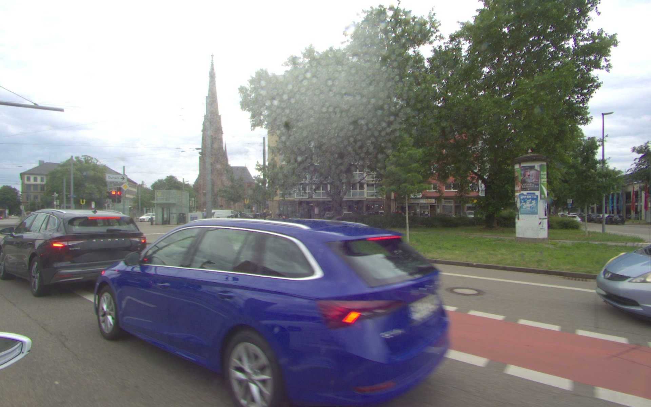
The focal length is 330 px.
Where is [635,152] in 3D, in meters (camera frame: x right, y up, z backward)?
(10.18, 1.81, -10.93)

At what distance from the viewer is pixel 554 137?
23.4 m

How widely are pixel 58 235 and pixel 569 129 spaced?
2768 centimetres

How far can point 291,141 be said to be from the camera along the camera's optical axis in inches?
1631

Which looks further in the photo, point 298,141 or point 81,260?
point 298,141

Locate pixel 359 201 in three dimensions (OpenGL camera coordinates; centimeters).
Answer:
(533, 124, -5321)

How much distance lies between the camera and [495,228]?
2762 cm

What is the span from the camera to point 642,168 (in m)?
49.1

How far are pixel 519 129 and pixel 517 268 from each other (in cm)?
1532

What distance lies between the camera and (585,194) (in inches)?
813

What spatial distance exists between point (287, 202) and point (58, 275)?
1904 inches

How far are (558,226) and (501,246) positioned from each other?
61.3ft

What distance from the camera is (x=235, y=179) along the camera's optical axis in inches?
1248

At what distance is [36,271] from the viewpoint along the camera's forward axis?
20.7 feet

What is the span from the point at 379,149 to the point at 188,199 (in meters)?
26.7

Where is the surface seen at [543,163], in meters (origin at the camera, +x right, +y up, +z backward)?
(10.51, 2.13, -16.06)

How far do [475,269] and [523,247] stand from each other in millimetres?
6812

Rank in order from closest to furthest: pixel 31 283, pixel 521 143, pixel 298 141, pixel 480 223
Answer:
pixel 31 283 → pixel 521 143 → pixel 480 223 → pixel 298 141

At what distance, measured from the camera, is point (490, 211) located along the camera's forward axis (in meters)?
25.2

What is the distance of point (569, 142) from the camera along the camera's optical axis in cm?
2309

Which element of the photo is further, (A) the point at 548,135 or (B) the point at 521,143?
(A) the point at 548,135

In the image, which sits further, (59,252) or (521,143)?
(521,143)

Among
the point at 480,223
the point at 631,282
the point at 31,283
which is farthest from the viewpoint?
the point at 480,223
